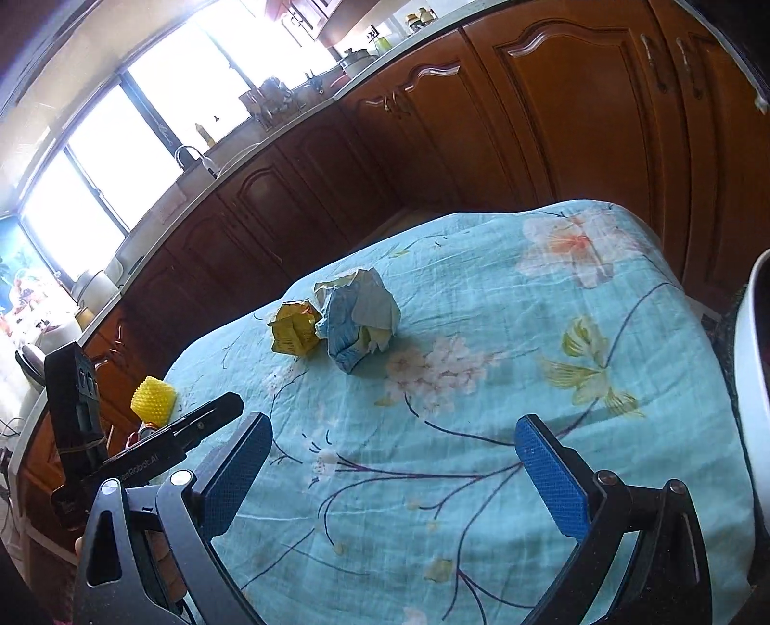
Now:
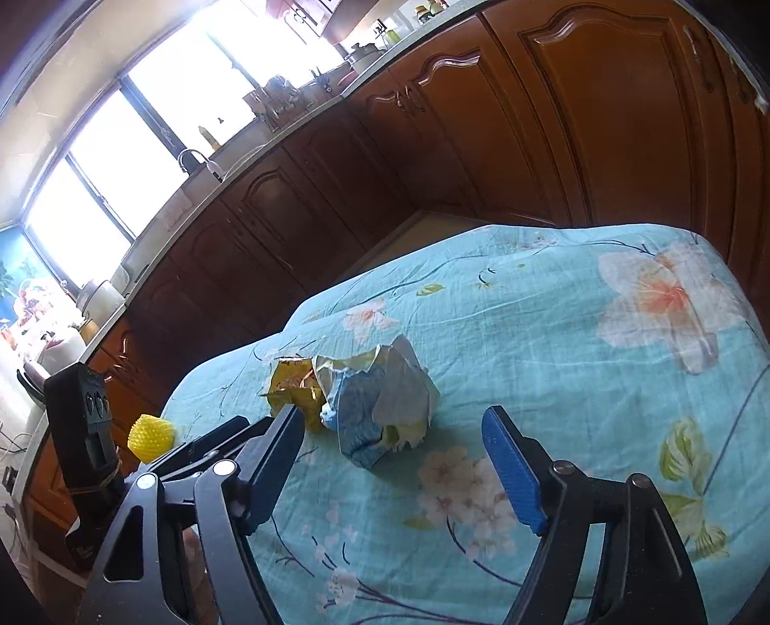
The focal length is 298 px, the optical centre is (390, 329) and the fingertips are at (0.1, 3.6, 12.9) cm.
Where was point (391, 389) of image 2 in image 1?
[365, 298]
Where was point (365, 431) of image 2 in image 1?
[347, 331]
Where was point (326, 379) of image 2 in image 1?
[321, 297]
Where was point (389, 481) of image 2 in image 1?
[363, 377]
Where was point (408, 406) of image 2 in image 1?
[376, 310]
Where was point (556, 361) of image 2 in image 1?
[484, 288]
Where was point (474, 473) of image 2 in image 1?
[424, 361]
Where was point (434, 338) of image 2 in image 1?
[400, 283]
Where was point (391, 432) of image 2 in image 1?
[365, 335]
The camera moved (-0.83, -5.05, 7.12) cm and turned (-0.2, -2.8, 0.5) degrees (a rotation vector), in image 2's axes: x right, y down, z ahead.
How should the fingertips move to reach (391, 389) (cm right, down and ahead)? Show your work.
Same point in image 1: (365, 298)
Lens distortion: small
Corrected for the turn = (365, 298) rotated by (0.2, 2.8, -0.5) degrees = (379, 297)
Disparity in y = 297 - 389 = -92 px
Pixels from centre = 297 - 329 = -32 px
Depth = (focal length × move down - pixels from centre × move ahead) / disparity = (298 × (-5.05) - (-32) × 7.12) / (-92) = (-1504.9 - (-227.84)) / (-92) = -1277.06 / (-92) = 13.9 cm
Right of the camera = (x - centre x) × depth / focal length = (391 - 390) × 13.9 / 298 = 0.0 cm
Down from the camera = (y - centre y) × depth / focal length = (389 - 329) × 13.9 / 298 = 2.8 cm
Offset = (right, down, depth) - fingertips = (0.0, 2.8, 13.9) - (0.1, 3.6, 12.9) = (-0.1, -0.8, 1.0) cm
Would closing now pinch that exact spot? maybe
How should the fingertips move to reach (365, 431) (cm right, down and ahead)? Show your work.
Same point in image 1: (347, 331)
Lens distortion: small
Corrected for the turn = (347, 331) rotated by (0.2, 2.8, -0.5) degrees = (362, 330)
Disparity in y = 330 - 431 = -101 px
Pixels from centre = 330 - 329 = 1 px
Depth = (focal length × move down - pixels from centre × move ahead) / disparity = (298 × (-5.05) - 1 × 7.12) / (-101) = (-1504.9 - 7.12) / (-101) = -1512.02 / (-101) = 15.0 cm
Right of the camera ≈ -1.3 cm
Down from the camera ≈ 5.4 cm
Offset = (right, down, depth) - fingertips = (-1.3, 5.4, 15.0) - (0.1, 3.6, 12.9) = (-1.4, 1.8, 2.1) cm
Would closing now pinch that exact spot? no
